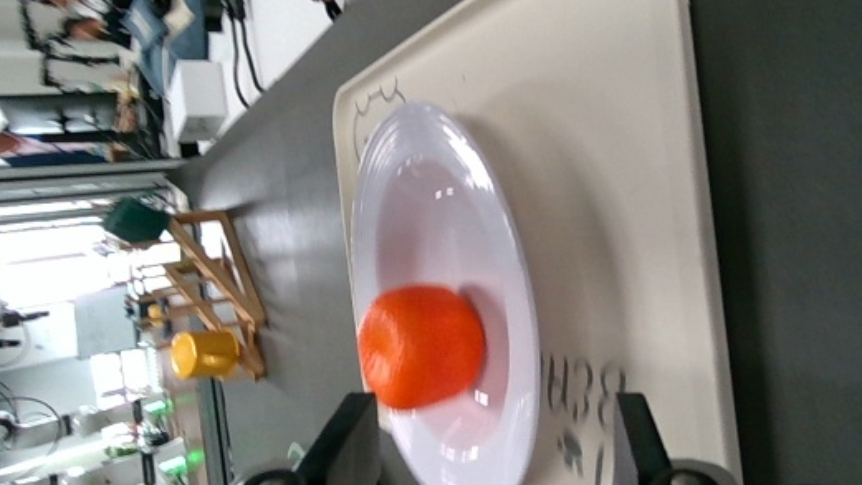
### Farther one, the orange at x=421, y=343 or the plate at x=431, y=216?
The plate is the farther one.

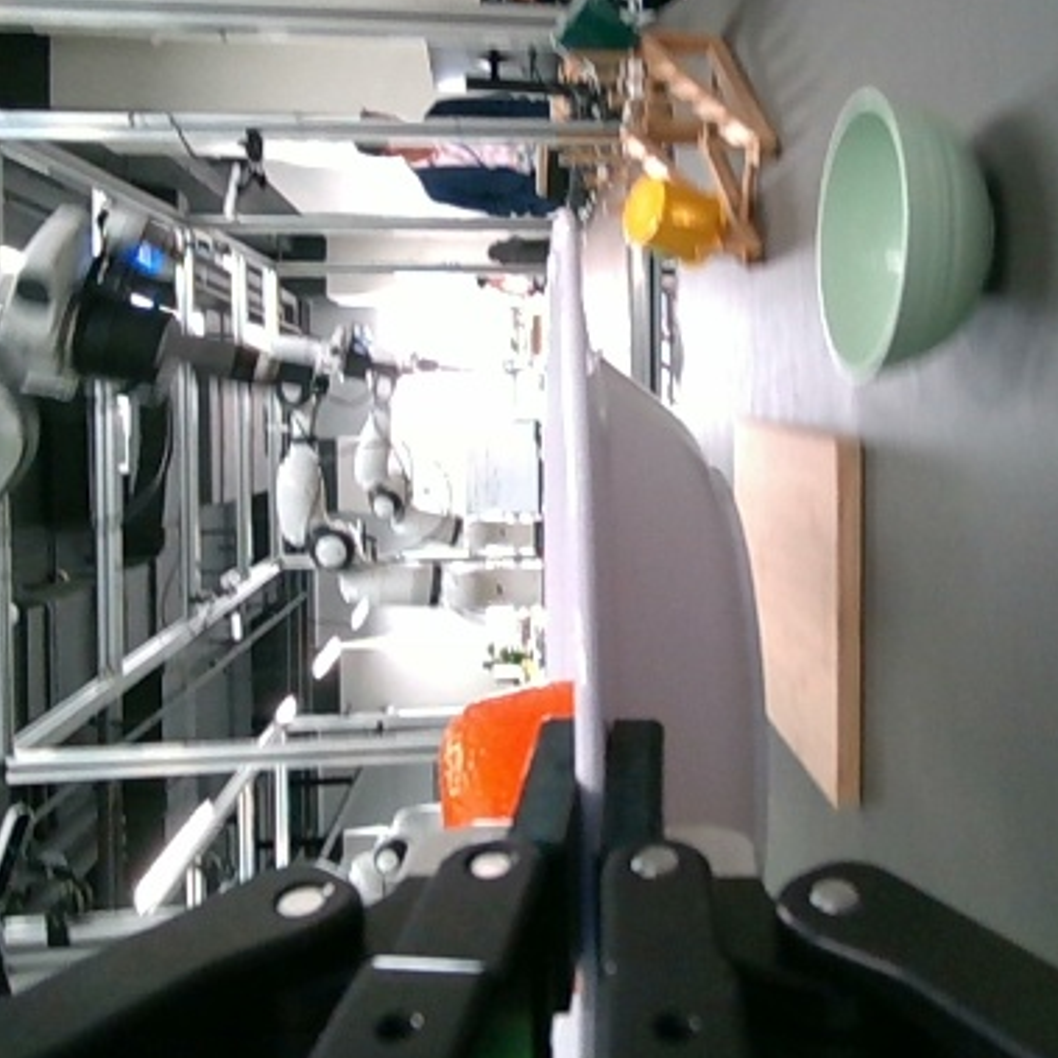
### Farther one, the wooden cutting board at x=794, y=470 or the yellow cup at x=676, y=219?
The yellow cup is the farther one.

